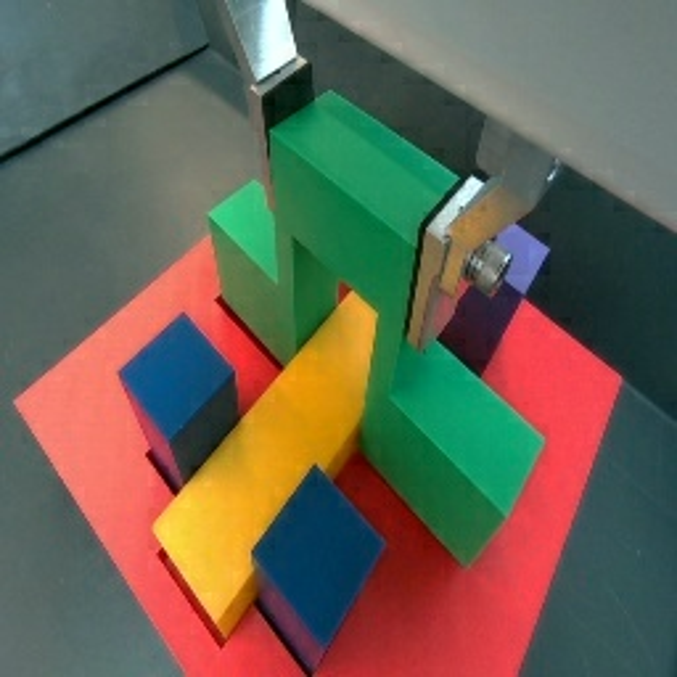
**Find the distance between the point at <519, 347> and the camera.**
roughly 23.9 centimetres

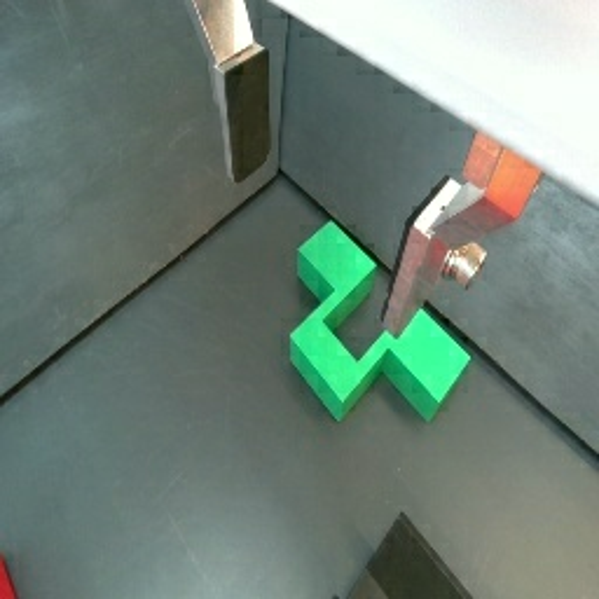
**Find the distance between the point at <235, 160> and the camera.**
roughly 16.3 centimetres

